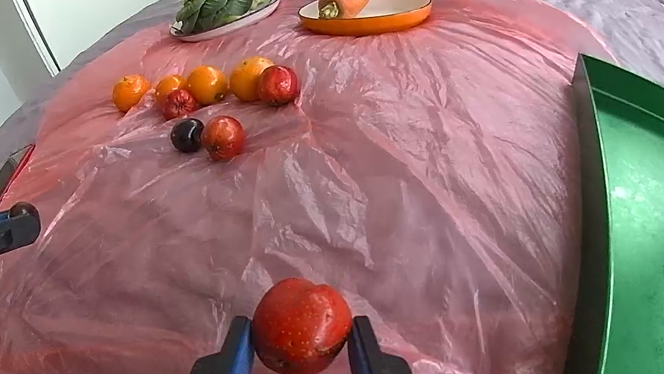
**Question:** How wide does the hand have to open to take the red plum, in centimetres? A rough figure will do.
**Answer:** Measured across, the red plum comes to 3 cm.

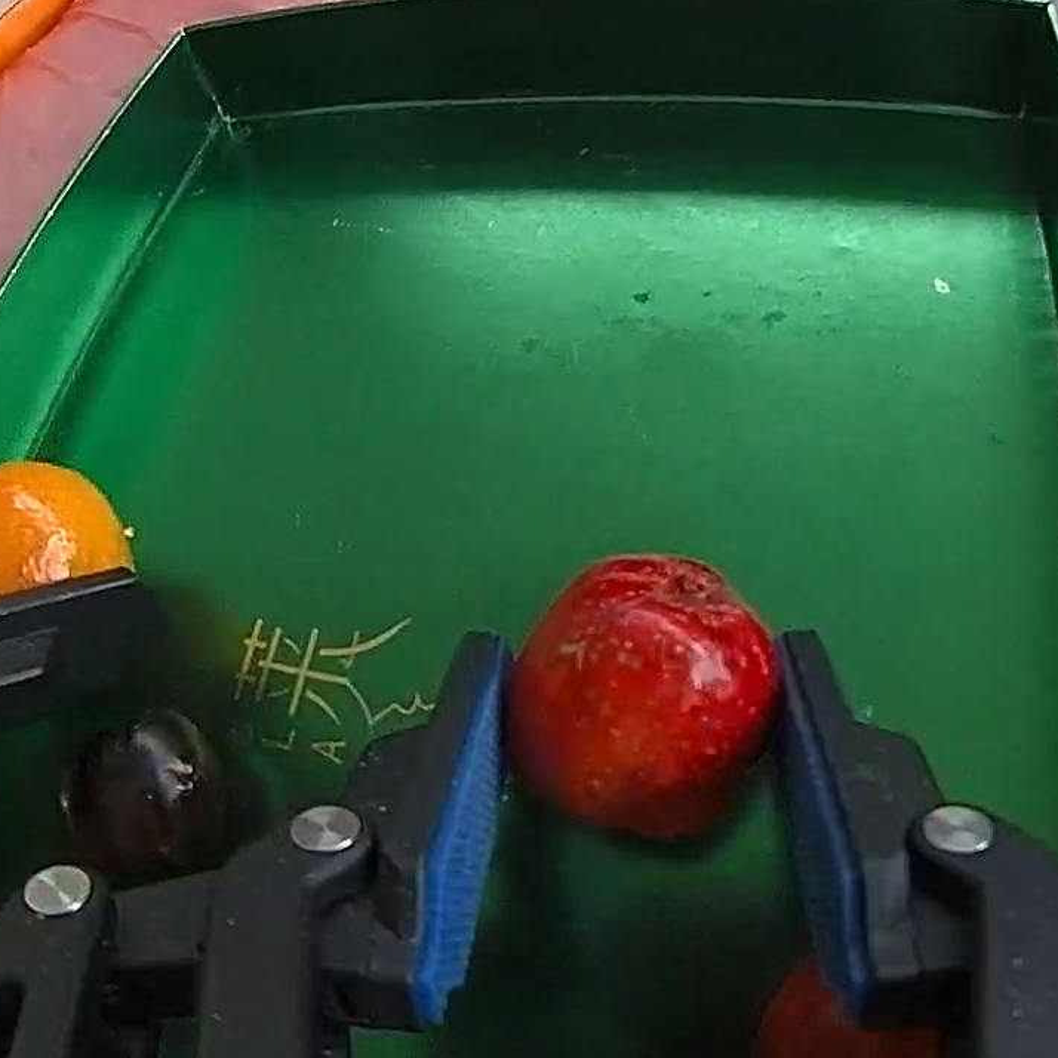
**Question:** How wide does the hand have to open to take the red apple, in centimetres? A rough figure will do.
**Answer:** Measured across, the red apple comes to 3 cm.

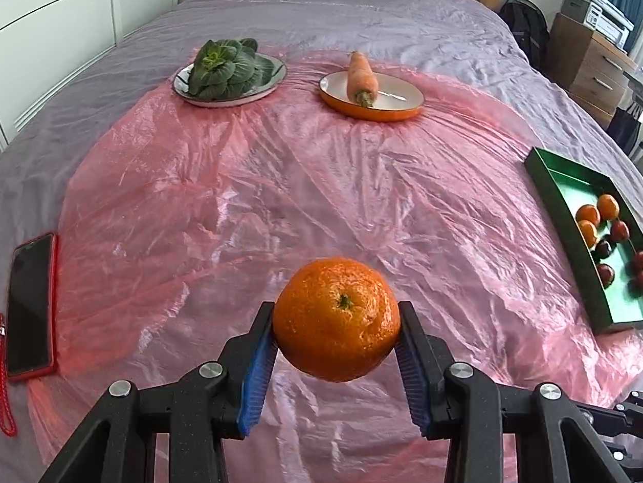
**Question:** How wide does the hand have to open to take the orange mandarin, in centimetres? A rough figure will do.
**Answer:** Measured across, the orange mandarin comes to 4 cm.

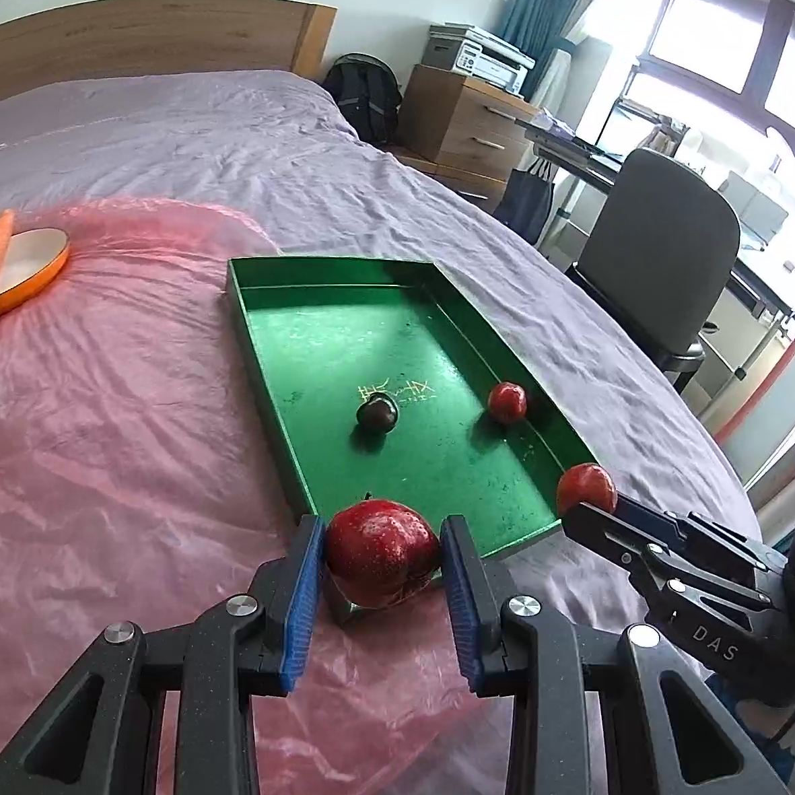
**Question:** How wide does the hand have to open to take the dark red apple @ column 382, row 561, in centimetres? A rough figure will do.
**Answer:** Measured across, the dark red apple @ column 382, row 561 comes to 3 cm.

